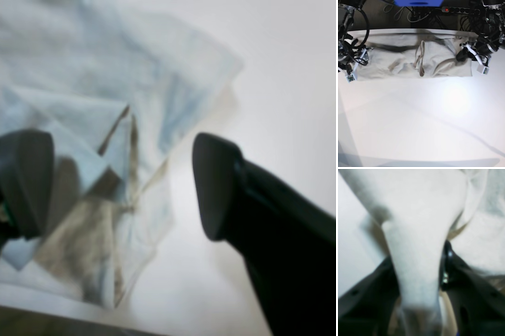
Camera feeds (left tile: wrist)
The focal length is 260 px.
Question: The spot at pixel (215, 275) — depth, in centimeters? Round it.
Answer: 20 centimeters

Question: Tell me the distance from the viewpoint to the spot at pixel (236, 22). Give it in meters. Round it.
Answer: 0.16 meters

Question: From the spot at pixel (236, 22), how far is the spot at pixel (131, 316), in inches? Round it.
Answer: 8 inches

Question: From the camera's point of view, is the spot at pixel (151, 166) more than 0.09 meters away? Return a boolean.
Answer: True

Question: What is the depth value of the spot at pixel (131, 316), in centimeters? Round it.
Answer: 18 centimeters

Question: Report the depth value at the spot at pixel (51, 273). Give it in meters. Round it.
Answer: 0.16 meters

